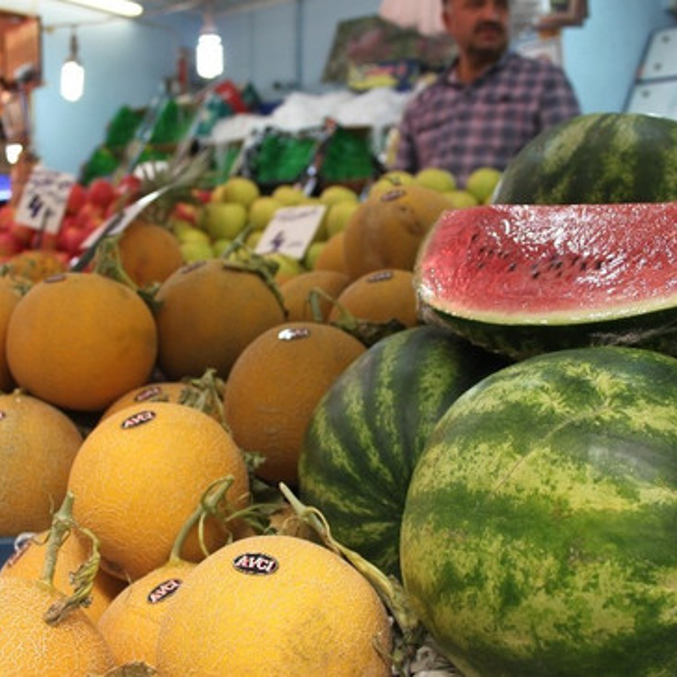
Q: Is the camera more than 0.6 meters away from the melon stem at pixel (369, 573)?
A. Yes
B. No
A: A
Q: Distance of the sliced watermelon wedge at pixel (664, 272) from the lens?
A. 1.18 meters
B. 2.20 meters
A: A
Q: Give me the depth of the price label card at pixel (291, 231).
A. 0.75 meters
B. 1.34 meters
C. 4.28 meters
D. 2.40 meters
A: D
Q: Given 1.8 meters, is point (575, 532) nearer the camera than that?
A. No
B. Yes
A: B
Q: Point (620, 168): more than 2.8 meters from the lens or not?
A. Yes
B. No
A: B
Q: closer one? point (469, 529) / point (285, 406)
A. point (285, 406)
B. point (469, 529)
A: B
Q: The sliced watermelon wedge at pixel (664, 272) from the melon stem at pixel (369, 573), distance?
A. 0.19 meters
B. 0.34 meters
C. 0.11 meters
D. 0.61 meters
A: B
